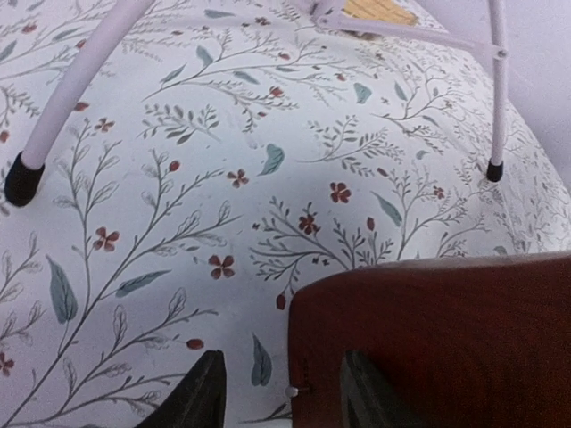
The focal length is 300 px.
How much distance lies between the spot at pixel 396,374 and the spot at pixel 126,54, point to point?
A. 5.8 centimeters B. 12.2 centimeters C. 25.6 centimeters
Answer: C
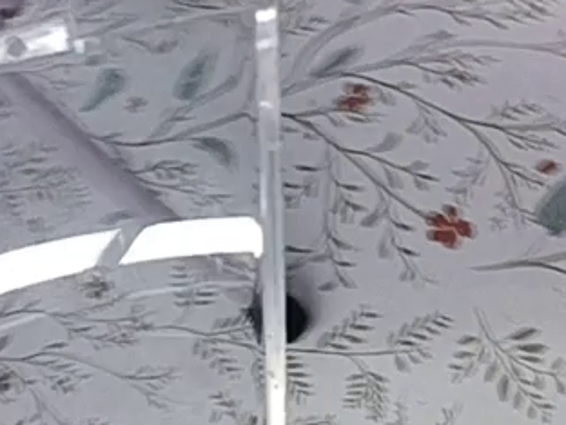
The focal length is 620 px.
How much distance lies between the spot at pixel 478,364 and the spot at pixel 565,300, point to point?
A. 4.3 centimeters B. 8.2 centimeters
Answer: A
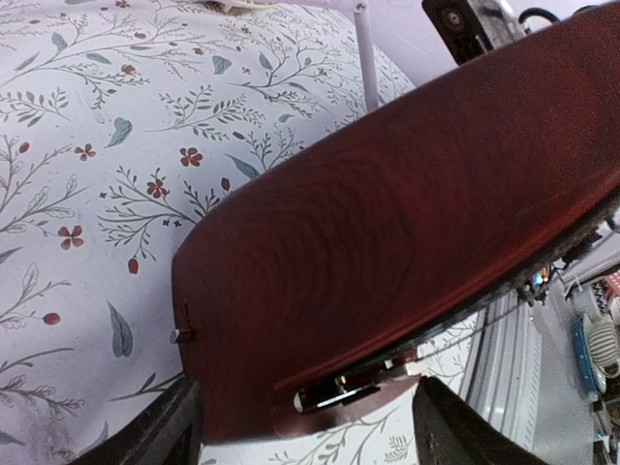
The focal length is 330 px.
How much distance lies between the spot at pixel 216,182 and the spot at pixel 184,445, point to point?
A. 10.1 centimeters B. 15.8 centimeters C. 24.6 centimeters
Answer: B
